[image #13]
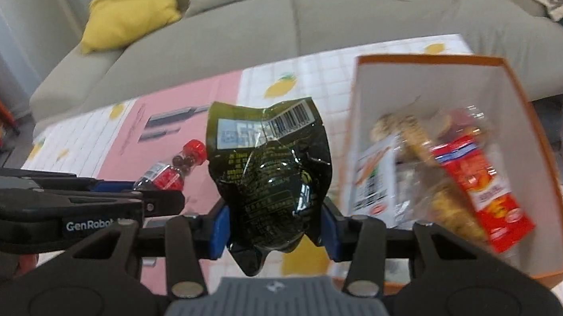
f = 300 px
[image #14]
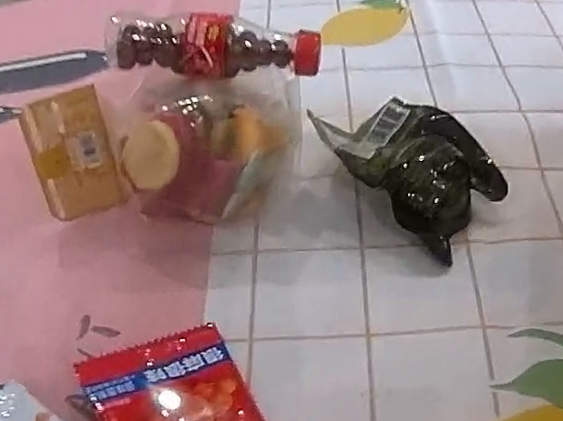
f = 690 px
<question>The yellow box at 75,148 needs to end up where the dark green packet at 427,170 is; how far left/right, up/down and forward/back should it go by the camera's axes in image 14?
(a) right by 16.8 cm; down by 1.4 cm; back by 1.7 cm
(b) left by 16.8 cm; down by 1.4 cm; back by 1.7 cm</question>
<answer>a</answer>
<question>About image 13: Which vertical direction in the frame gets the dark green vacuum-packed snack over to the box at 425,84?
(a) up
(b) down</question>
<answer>a</answer>
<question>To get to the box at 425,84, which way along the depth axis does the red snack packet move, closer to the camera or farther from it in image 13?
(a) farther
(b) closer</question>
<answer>a</answer>
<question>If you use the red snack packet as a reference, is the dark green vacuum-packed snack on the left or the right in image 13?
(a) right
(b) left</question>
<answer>b</answer>
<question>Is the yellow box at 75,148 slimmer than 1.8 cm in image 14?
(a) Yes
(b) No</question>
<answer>b</answer>
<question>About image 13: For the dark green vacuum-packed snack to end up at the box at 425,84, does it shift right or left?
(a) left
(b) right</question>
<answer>b</answer>
